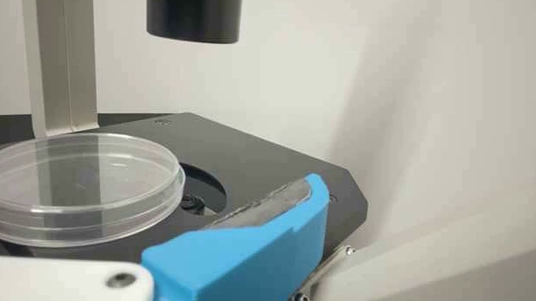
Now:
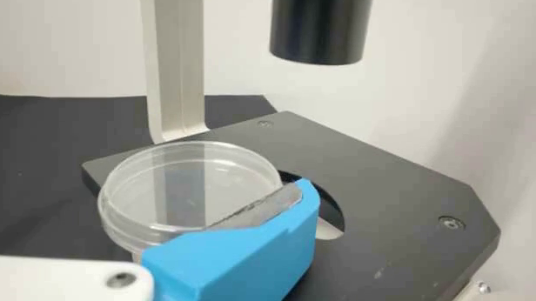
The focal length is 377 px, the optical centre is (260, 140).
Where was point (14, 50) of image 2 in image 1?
out of view
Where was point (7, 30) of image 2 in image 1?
out of view
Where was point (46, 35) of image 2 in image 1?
out of view
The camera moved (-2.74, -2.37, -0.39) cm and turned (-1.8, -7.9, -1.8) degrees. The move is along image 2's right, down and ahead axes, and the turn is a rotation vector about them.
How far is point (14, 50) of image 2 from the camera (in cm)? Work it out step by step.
In image 1: out of view, so can't triangulate
Depth ≈ 75.0 cm
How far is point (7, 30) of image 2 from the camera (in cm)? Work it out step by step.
In image 1: out of view, so can't triangulate
Depth ≈ 73.3 cm
